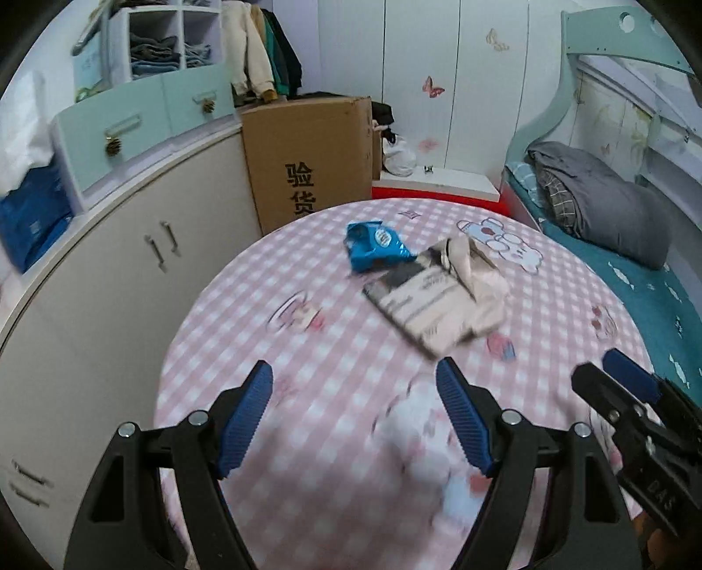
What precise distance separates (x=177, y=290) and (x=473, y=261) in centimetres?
78.8

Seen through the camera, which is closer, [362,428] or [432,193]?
[362,428]

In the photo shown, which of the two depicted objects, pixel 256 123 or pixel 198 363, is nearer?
pixel 198 363

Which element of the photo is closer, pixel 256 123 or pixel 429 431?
pixel 429 431

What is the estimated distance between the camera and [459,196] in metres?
1.237

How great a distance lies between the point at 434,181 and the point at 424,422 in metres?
1.335

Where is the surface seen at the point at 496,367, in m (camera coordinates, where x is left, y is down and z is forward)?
(-0.125, 0.064, 0.204)

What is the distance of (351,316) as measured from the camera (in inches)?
9.89

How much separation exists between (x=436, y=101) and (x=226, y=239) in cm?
129.6

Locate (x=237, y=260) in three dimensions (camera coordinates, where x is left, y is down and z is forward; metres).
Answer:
(0.146, -0.041, 0.318)

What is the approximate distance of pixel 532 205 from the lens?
3.489 feet

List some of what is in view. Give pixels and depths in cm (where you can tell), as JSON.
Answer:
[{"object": "crumpled blue wrapper", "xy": [375, 245], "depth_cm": 27.8}, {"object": "bed", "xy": [636, 281]}, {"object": "cardboard box", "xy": [307, 158], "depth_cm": 87.3}, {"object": "flattened beige carton", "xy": [443, 294], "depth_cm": 24.4}, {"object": "round table", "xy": [263, 439], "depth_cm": 16.8}]

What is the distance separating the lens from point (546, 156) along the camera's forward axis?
40.43 inches

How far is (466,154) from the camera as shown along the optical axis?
1.351m

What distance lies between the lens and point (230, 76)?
741 mm

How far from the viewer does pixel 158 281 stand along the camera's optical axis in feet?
2.005

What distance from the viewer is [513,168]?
124.8 centimetres

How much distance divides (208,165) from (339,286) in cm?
76.0
